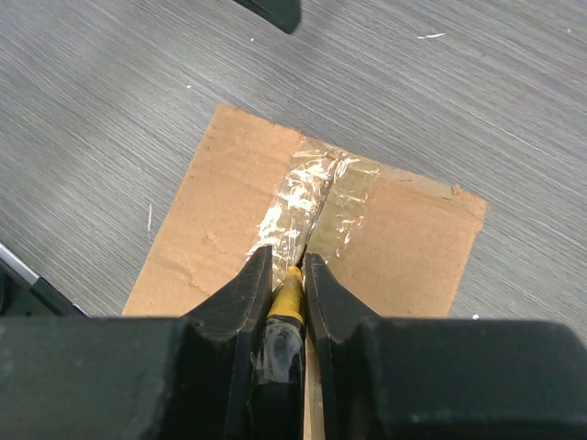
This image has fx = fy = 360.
- the depth at the surface at (x=27, y=66)?
(a) 22 cm (b) 8 cm (c) 13 cm (d) 35 cm
- (d)
- What is the distance between the camera and the surface at (x=241, y=139)?
(a) 10 cm (b) 21 cm (c) 2 cm (d) 5 cm
- (b)
- i need the depth for the surface at (x=319, y=159)
(a) 6 cm (b) 3 cm (c) 20 cm (d) 11 cm
- (c)
- Depth of the surface at (x=513, y=166) from the viewer?
(a) 14 cm (b) 7 cm (c) 29 cm
- (c)
- If I'm looking through this camera, how far away is the surface at (x=166, y=97)?
(a) 49 cm (b) 33 cm
- (b)
- How far away from the viewer does the surface at (x=119, y=74) sit?
(a) 19 cm (b) 34 cm
- (b)
